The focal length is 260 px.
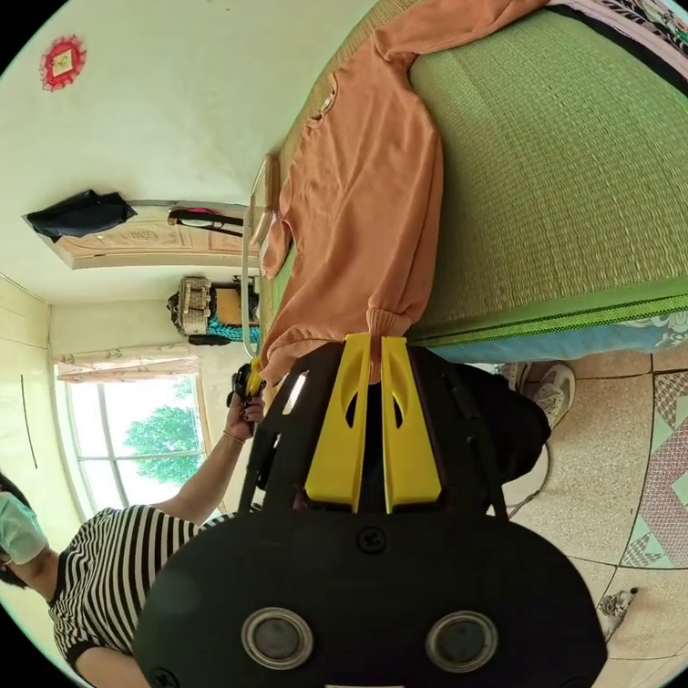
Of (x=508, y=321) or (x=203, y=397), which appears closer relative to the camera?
(x=508, y=321)

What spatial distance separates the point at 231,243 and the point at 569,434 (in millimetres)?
2489

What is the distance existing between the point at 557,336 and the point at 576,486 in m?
0.739

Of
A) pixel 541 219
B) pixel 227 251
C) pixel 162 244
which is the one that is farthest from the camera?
pixel 227 251

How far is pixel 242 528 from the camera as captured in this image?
4.8 cm

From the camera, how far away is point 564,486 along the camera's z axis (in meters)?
0.528

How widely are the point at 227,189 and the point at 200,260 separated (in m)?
1.149

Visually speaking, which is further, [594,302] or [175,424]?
[175,424]

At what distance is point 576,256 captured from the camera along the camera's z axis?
15.0 cm

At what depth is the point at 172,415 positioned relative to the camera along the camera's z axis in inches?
115.14

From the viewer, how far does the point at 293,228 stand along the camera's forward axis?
30.22 inches

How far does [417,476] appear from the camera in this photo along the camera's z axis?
0.062 meters

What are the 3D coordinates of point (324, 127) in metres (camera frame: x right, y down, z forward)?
(-0.074, -0.619, 0.578)

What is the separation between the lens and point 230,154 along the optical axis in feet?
3.225

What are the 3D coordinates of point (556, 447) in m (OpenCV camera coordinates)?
(0.639, 0.325, 0.566)

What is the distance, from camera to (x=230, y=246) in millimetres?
2075

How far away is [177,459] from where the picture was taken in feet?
9.510

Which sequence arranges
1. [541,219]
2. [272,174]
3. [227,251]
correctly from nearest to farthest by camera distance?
[541,219]
[272,174]
[227,251]

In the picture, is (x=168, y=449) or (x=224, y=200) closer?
(x=224, y=200)

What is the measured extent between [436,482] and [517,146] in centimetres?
31.3

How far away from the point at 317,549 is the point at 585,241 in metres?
0.262

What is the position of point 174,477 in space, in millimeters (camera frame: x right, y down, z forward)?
(-2394, 1820, 2851)

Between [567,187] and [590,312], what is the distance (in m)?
0.117
